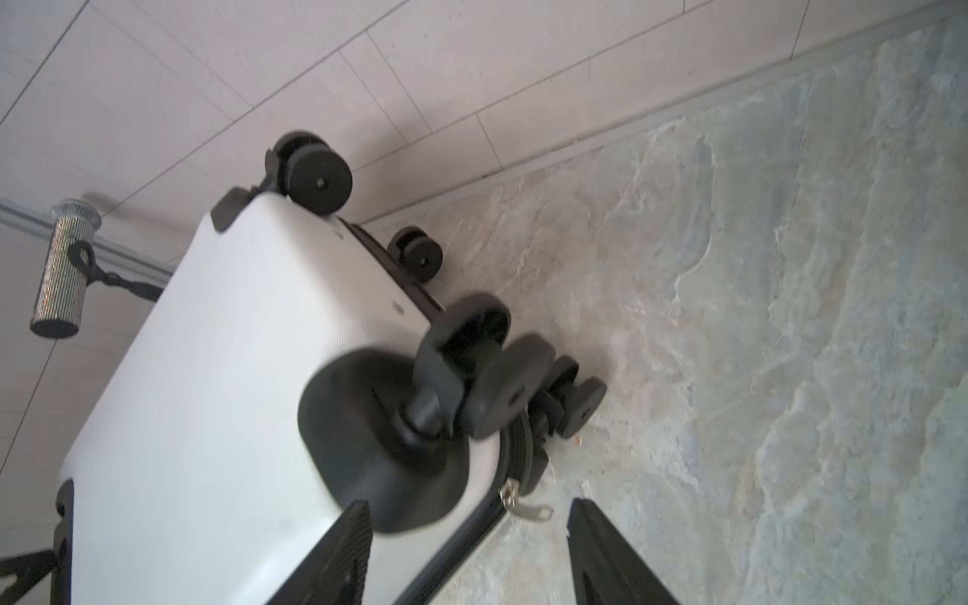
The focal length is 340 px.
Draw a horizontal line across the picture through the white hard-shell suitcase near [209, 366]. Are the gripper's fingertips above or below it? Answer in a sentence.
In the picture, the gripper's fingertips are below the white hard-shell suitcase near [209, 366].

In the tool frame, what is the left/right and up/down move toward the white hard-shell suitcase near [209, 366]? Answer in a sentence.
Shift 16.9 cm to the left and 3.5 cm down.

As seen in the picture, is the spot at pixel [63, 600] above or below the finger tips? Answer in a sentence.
In the picture, the spot at pixel [63, 600] is below the finger tips.

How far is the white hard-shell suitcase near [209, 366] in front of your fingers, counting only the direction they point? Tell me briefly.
11.5 cm more.

